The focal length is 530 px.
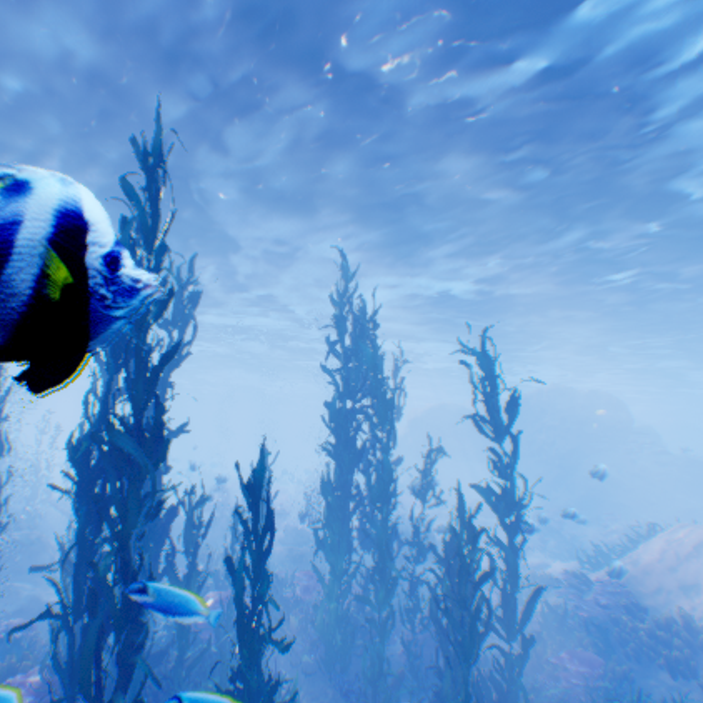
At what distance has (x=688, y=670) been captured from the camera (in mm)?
12024

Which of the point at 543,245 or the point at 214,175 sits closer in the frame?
the point at 214,175

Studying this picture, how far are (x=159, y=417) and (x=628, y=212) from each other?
16.6 meters

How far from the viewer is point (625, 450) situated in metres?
34.5

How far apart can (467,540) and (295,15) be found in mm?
9341

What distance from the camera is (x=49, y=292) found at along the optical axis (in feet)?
3.02

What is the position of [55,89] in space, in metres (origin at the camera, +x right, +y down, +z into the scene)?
(-6.59, -5.80, 11.39)

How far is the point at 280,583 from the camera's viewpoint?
14.0m

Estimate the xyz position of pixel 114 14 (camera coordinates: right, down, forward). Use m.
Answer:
(-4.34, -6.10, 9.50)

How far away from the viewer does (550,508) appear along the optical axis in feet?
101

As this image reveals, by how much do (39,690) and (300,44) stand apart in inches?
487

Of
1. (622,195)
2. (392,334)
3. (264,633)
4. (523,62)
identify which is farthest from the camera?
(392,334)

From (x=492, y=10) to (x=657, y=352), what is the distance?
34.2 metres

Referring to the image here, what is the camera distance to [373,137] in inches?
529

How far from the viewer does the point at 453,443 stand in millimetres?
38290

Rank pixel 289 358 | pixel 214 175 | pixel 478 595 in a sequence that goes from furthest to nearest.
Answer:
pixel 289 358 → pixel 214 175 → pixel 478 595

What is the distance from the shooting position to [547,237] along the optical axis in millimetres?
19439

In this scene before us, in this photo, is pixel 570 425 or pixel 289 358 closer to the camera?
pixel 570 425

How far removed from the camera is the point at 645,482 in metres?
32.4

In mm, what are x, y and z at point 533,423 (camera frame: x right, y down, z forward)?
(11688, 4859, 36423)

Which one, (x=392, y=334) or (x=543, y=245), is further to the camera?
(x=392, y=334)

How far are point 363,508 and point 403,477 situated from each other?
83.5ft

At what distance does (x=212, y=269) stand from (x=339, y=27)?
1436 cm
